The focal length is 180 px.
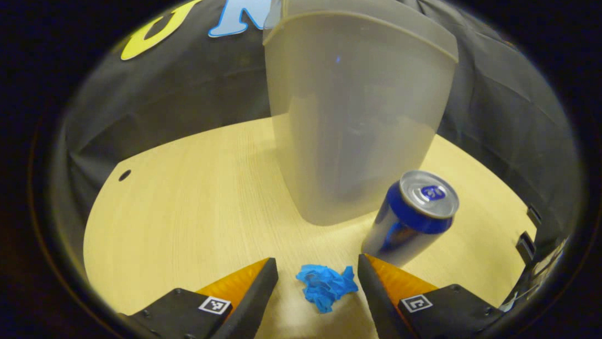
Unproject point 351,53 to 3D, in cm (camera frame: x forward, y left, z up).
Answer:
(8.5, -2.9, 8.4)

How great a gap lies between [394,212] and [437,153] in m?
0.413

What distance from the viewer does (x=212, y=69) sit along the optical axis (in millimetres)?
433

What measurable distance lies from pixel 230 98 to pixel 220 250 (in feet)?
1.764

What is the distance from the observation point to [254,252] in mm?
183

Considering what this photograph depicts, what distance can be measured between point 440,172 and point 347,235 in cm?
29.1

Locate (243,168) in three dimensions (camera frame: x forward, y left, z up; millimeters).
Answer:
(335, 113, 5)

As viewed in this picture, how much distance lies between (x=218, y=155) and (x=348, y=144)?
34.7cm

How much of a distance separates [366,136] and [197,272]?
9.80 inches

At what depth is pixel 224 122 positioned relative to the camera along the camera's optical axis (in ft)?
1.910

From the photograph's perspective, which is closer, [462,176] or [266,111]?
[462,176]

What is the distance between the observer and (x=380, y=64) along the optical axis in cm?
9.3

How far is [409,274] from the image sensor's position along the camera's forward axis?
0.266 feet

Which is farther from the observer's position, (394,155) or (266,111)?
(266,111)

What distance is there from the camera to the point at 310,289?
12.7 cm

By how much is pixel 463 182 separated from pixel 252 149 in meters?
0.500

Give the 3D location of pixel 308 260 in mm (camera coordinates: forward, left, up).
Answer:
(172, -7, -115)

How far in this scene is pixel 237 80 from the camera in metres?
0.492

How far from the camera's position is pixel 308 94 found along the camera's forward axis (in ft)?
0.368

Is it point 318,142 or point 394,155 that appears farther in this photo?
point 394,155

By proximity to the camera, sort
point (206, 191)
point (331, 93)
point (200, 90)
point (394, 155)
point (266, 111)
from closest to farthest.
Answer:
point (331, 93), point (394, 155), point (206, 191), point (200, 90), point (266, 111)

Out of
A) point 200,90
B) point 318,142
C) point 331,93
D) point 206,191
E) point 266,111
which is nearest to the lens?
point 331,93

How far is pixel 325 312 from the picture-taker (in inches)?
4.35
